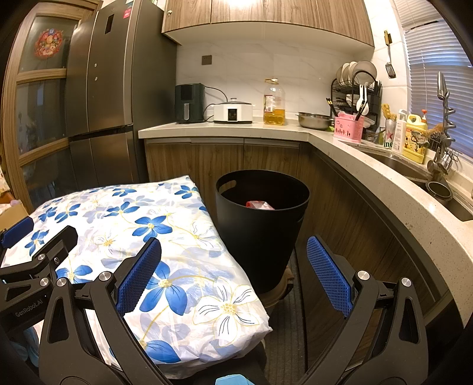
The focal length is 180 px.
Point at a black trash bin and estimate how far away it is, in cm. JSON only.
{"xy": [262, 228], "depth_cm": 33.4}
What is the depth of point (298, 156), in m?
0.91
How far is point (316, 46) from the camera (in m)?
1.03
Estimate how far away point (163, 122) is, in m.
1.22
